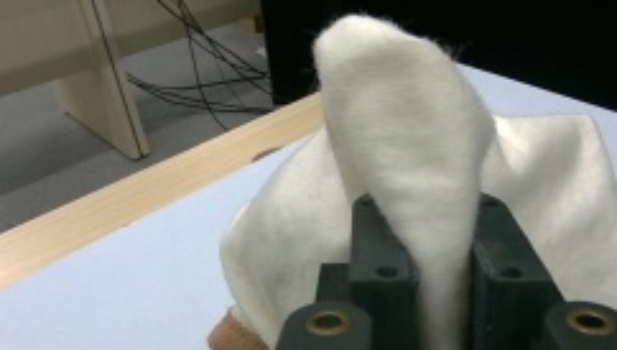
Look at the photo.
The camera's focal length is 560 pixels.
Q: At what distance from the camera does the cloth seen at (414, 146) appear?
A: 0.091 meters
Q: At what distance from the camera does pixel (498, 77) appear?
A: 0.580 meters
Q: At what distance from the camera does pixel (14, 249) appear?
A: 0.459 meters
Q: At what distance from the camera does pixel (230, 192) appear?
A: 0.456 meters
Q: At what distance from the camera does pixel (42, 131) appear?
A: 2.125 meters
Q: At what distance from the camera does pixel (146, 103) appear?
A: 2.181 meters
